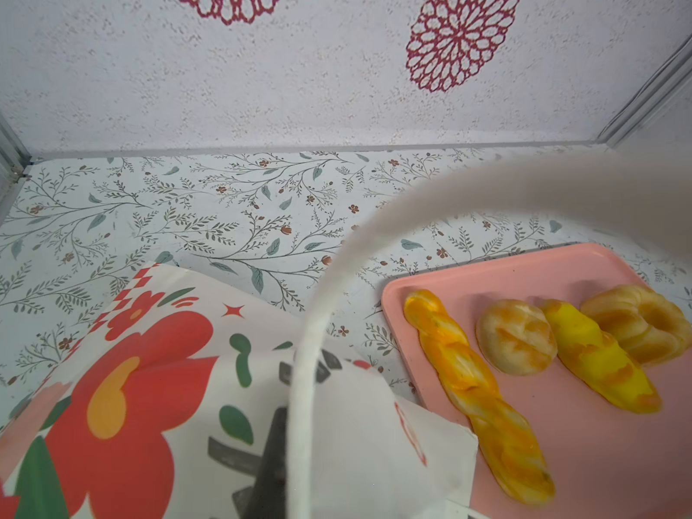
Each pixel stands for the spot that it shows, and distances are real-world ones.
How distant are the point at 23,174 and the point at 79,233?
186mm

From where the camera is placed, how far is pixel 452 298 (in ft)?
1.342

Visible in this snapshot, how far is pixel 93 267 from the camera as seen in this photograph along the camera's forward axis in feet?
1.044

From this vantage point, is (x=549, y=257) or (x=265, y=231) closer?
(x=265, y=231)

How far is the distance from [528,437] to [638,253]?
40.1 cm

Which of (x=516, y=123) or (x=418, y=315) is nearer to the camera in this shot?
(x=418, y=315)

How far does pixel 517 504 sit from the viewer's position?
0.299 meters

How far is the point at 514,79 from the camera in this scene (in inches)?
23.65

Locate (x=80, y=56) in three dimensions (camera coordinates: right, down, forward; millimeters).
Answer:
(-375, -271, 349)

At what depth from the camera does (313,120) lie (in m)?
0.535

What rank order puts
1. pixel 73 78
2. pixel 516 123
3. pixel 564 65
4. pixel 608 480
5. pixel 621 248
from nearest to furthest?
pixel 608 480
pixel 73 78
pixel 621 248
pixel 564 65
pixel 516 123

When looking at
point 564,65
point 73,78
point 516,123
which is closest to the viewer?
point 73,78

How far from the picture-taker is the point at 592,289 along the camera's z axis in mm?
474

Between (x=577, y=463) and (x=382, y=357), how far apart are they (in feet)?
0.662

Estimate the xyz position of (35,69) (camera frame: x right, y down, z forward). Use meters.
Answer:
(-0.442, -0.256, 0.341)

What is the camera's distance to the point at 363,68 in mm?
497

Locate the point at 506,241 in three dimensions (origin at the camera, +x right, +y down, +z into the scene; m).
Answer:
(0.239, -0.026, 0.499)

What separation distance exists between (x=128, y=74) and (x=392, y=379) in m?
0.539

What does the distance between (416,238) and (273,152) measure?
28.1 centimetres

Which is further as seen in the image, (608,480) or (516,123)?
(516,123)

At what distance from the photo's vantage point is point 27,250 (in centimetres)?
30.8

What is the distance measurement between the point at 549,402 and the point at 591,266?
23.5 cm

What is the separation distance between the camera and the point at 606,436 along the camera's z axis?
357 mm
